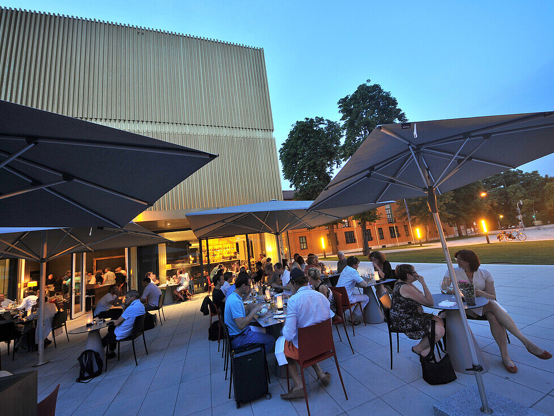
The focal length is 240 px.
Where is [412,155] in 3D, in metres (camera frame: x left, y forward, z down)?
(-1.60, 2.81, -0.62)

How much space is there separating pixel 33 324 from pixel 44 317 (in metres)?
0.69

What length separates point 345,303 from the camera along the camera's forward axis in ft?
15.4

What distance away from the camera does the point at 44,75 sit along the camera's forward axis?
11.2 m

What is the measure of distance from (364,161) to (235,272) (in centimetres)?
926

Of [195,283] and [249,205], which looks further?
[195,283]

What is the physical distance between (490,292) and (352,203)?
2.72m

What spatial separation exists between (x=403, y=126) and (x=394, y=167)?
1.81 meters

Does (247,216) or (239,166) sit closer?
(247,216)

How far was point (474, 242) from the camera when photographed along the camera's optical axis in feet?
75.5

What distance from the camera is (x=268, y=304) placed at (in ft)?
14.7

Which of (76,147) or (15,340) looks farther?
(15,340)

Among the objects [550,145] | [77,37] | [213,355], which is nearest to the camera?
[550,145]

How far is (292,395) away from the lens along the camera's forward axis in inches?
116

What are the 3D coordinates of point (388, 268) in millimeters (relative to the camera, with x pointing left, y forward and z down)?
(-2527, 5349, 1357)

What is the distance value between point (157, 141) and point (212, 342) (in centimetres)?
506

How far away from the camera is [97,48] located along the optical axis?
12.0 meters

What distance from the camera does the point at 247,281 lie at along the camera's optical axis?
153 inches

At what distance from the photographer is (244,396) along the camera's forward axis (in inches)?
118

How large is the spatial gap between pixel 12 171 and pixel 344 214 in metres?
7.76

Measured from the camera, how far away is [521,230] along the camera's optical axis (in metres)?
29.8

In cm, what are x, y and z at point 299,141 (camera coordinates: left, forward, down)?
(-187, 1996, -553)

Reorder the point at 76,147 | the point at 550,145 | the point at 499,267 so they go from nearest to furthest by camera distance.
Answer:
the point at 76,147, the point at 550,145, the point at 499,267
